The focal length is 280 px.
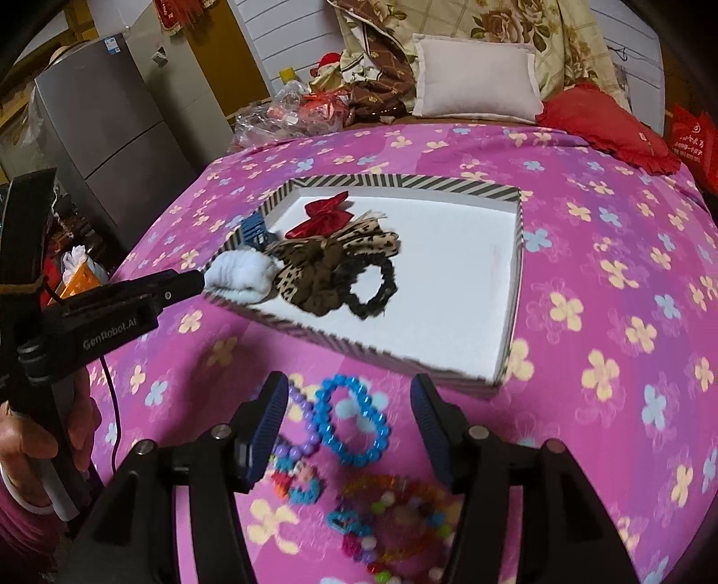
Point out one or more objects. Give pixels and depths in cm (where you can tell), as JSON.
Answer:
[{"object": "grey fridge", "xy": [104, 134]}, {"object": "red bow", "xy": [325, 217], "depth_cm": 31.9}, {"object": "black scrunchie", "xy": [372, 287], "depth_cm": 25.7}, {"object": "white fluffy scrunchie", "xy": [242, 274], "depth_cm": 27.6}, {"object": "striped-rim white tray", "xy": [515, 287]}, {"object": "blue bead bracelet", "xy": [352, 422]}]

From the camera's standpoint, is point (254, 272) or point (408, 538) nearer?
point (408, 538)

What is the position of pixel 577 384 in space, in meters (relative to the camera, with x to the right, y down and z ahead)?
(0.172, 0.058, 0.144)

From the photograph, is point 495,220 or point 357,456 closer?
point 357,456

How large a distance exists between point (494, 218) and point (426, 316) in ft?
0.510

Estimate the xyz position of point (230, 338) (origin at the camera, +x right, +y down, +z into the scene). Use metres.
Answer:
(-0.123, 0.033, 0.274)

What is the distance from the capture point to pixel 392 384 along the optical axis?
0.197 metres

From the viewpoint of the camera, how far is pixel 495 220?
10.46 inches

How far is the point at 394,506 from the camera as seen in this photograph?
14.1 centimetres

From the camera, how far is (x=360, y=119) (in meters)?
0.750

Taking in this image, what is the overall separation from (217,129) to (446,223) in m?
1.607

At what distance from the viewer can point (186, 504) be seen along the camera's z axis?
0.168 m

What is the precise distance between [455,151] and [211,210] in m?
0.513

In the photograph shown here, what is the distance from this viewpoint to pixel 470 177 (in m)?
0.337

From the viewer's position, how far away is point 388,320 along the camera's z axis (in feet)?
0.754

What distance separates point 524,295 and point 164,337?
424 millimetres

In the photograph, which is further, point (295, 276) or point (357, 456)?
point (295, 276)

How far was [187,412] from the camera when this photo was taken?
0.230m
